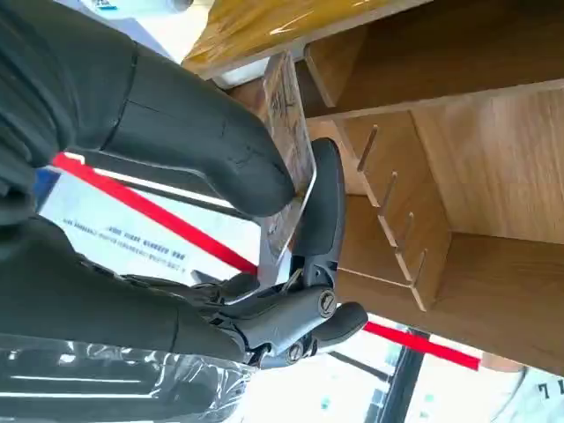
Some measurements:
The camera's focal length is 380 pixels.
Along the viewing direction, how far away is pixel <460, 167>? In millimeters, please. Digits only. 199
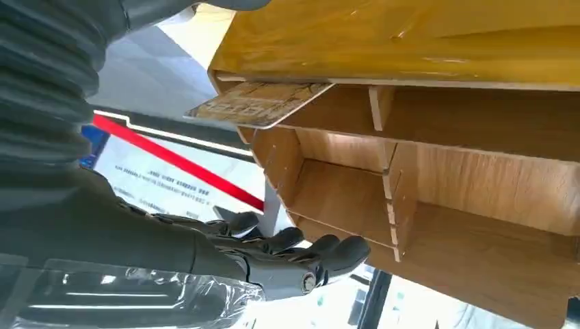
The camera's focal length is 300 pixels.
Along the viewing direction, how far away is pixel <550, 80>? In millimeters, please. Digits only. 86
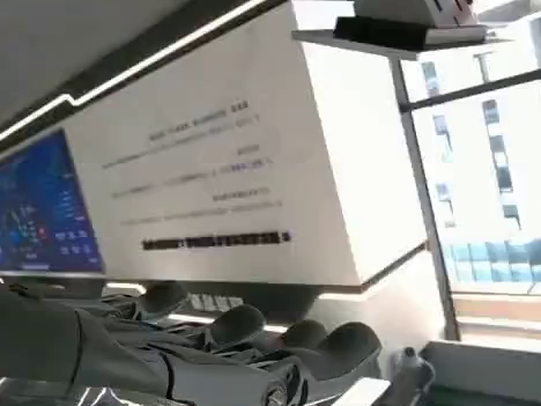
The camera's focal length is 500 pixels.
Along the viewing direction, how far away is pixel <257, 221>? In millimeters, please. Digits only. 3528
